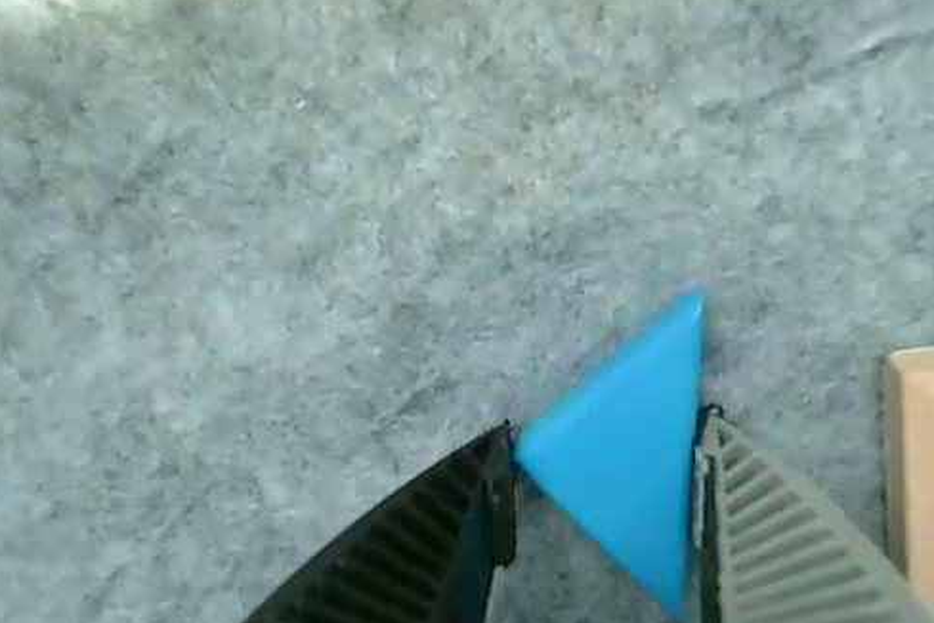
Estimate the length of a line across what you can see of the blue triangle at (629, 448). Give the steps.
Actual span ≈ 2.4 cm
Endpoints: (517, 440), (692, 453)
Span in pixels = √((692 - 517)² + (453 - 440)²) = 175 px
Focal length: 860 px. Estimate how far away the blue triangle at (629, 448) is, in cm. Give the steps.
Distance from the camera = focal length · actual span / span in pixels = 860 · 2.4 / 175 = 11.8 cm
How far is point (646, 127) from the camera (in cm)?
10.8
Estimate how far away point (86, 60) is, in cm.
10.9
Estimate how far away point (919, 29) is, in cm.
10.3
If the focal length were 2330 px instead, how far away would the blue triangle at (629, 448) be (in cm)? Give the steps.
Distance from the camera = focal length · actual span / span in pixels = 2330 · 2.4 / 175 = 32.0 cm
